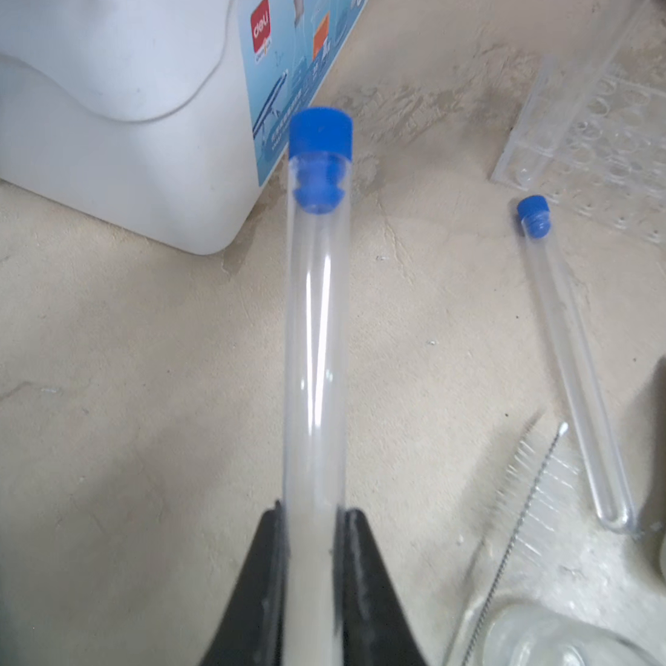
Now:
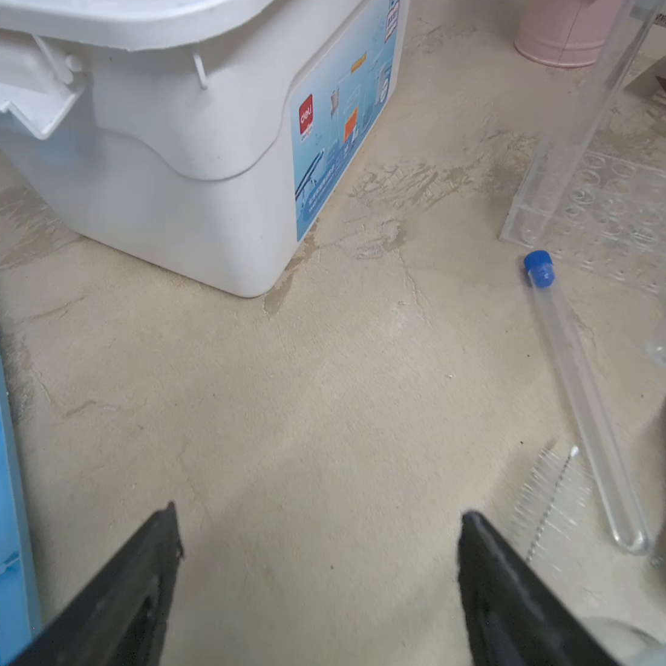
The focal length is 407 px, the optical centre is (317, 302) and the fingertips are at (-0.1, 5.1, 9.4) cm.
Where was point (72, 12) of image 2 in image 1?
out of view
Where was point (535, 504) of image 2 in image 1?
[518, 484]
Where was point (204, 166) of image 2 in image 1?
[119, 103]
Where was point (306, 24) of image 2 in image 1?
out of view
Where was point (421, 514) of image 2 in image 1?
[399, 497]
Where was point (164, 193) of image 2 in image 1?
[81, 133]
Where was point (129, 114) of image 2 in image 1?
[6, 27]
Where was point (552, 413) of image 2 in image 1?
[539, 381]
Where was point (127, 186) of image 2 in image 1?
[35, 123]
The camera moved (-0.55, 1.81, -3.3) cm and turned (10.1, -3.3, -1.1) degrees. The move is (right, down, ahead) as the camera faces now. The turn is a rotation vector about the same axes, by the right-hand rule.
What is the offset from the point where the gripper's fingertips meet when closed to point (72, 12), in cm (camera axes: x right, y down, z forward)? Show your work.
In image 1: out of view, so can't triangulate
Depth ≈ 12.3 cm
Right of the camera ≈ -7.4 cm
Down from the camera ≈ -8.2 cm
From the fingertips = (right, down, depth) − fingertips = (-7.4, -8.2, 12.3) − (-0.1, 5.1, 9.4) = (-7.3, -13.3, 2.9) cm
Between the fingers? no
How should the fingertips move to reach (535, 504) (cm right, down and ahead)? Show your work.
In image 1: (518, 484)
Lens distortion: small
With the camera's turn undone = (518, 484) rotated by (-10.1, 3.3, 1.1) degrees = (567, 592)
Shift in y = 592 − 504 = 88 px
Pixels from centre = 592 − 302 = 290 px
Depth = (focal length × move down − pixels from centre × move ahead) ÷ shift = (407 × 1.81 − 290 × (-3.3)) ÷ 88 = (736.67 − (-957)) ÷ 88 = 1693.67 ÷ 88 = 19.2 cm
Right of the camera ≈ 10.3 cm
Down from the camera ≈ 9.0 cm
From the fingertips = (right, down, depth) − fingertips = (10.3, 9.0, 19.2) − (-0.1, 5.1, 9.4) = (10.4, 3.9, 9.8) cm
Between the fingers? no
